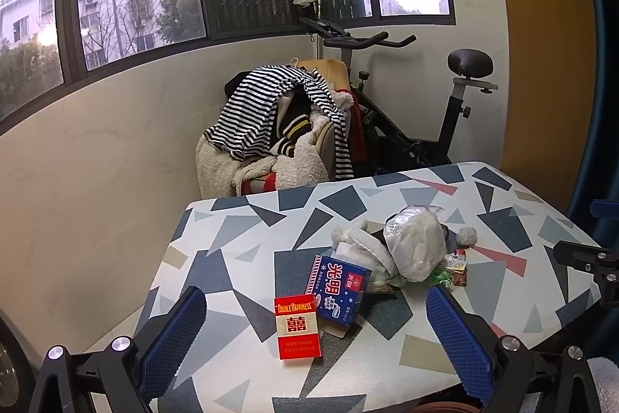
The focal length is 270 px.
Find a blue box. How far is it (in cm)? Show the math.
Pixel: (338, 284)
Opposite edges: (325, 318), (344, 261)
Apparent span = √((344 - 325)² + (318 - 261)²) = 60 px
True span ≈ 8.4 cm
Distance = focal length × true span / apparent span = 270 × 8.4 / 60 = 37.8 cm
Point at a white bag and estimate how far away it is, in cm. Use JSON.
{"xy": [414, 236], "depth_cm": 36.5}
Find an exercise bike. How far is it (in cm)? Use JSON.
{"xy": [382, 159], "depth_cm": 132.2}
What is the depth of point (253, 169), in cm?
97.4
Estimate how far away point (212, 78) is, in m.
1.084
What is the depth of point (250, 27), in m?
1.336
